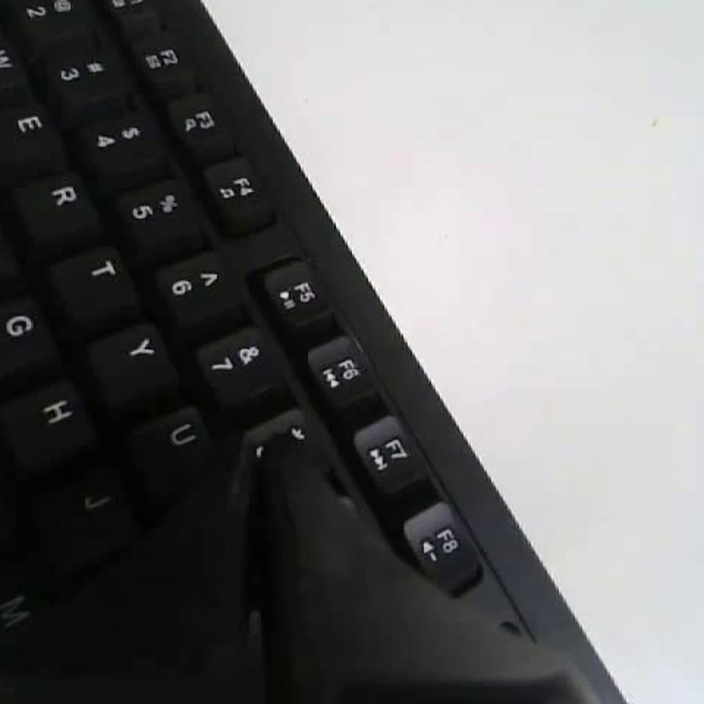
Aiming the end effector at the keyboard at (71, 275) requires, in the camera image, a move up.
To grasp the keyboard at (71, 275), the jaws have to slide left.
From the viewpoint of this photo, the keyboard at (71, 275) is 144 millimeters away.
